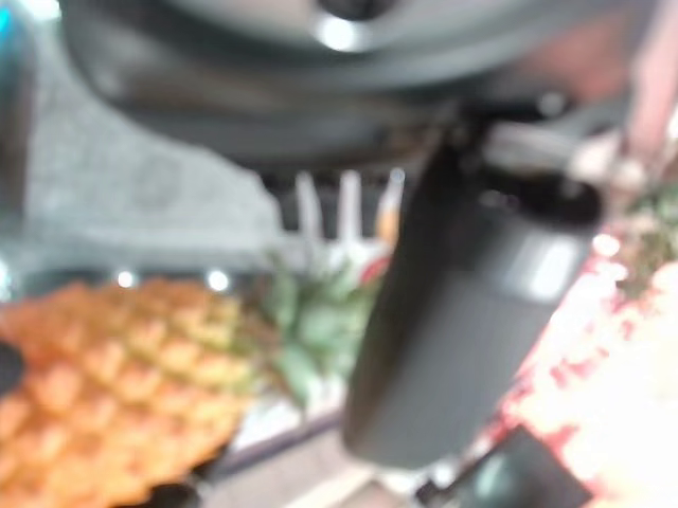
- Find how much deeper pixel (296, 195) is than pixel (354, 364) in this image. No need to be exact.
- 0.05m
- Pixel (319, 225) is how far from the camera? No need to be exact.
- 0.15m
- What distance is pixel (99, 451) from the camera at? No need to be exact.
- 0.10m
- Estimate the distance from the camera to pixel (518, 44). No need to be exact.
- 0.04m
- What is the distance between the camera and pixel (25, 316)? No need to be exact.
- 0.11m
